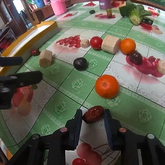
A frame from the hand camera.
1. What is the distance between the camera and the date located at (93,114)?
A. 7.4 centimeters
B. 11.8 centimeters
B. 11.8 centimeters
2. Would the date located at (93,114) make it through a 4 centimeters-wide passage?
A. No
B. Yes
B. Yes
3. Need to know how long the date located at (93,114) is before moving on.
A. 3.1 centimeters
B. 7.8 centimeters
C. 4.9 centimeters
A. 3.1 centimeters
